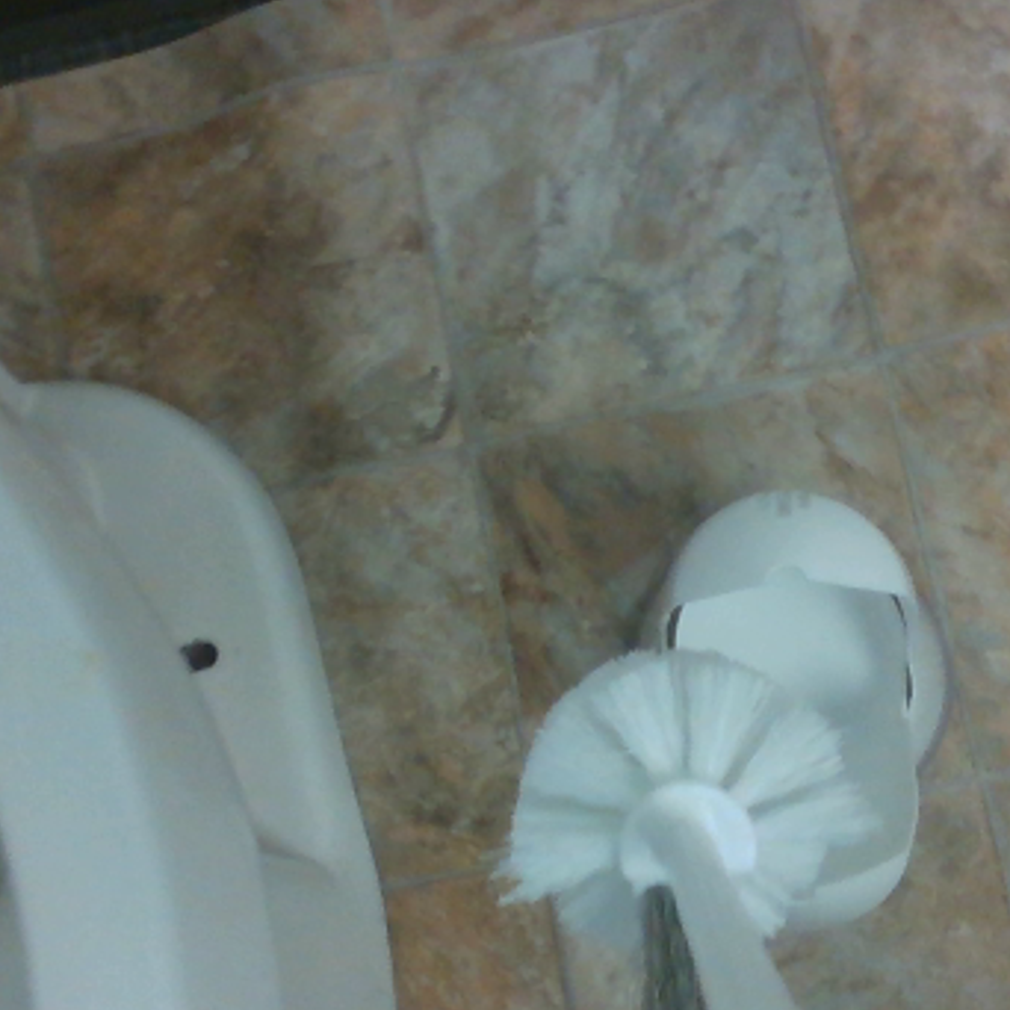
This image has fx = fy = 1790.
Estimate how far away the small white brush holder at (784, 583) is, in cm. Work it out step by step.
Physical size ≈ 13.8 cm
Edge pixels: (726, 510), (905, 856)
Apparent size = sqrt((905 - 726)^2 + (856 - 510)^2) = 390 px
Distance from the camera = focal length * physical size / apparent size = 1790 * 13.8 / 390 = 63.3 cm
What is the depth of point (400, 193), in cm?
87.5
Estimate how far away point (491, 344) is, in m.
0.854
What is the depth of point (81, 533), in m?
0.514
